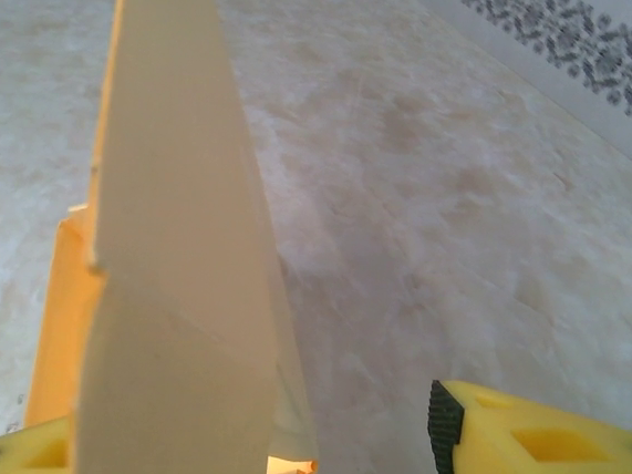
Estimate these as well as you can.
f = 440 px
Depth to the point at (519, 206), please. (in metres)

Close to 0.387 metres.

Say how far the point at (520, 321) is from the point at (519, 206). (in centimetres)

It comes to 12.8 centimetres.

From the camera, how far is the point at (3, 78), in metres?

Somewhere near 0.412 metres.

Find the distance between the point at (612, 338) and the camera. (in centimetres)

Looks like 30.1 centimetres.

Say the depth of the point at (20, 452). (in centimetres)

It's roughly 6.3 centimetres from the lens.

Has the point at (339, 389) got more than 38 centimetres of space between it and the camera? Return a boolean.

false

